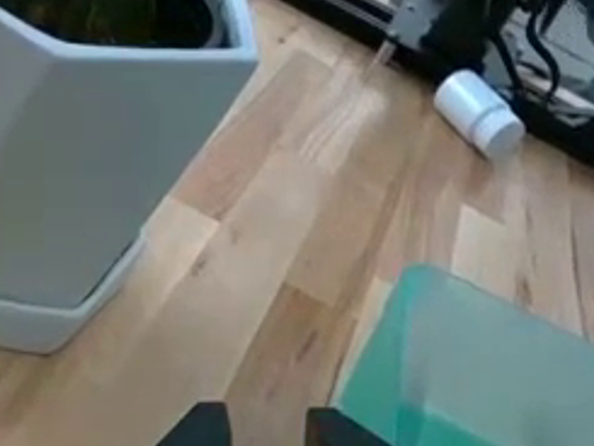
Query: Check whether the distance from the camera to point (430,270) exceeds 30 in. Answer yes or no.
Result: no
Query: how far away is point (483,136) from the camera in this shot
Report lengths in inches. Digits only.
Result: 25.6
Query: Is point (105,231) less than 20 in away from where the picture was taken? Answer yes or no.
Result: yes
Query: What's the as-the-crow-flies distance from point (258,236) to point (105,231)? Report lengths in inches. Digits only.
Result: 6.4
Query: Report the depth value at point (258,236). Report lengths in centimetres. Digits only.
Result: 43.3
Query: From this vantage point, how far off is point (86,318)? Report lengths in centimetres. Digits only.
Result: 30.8
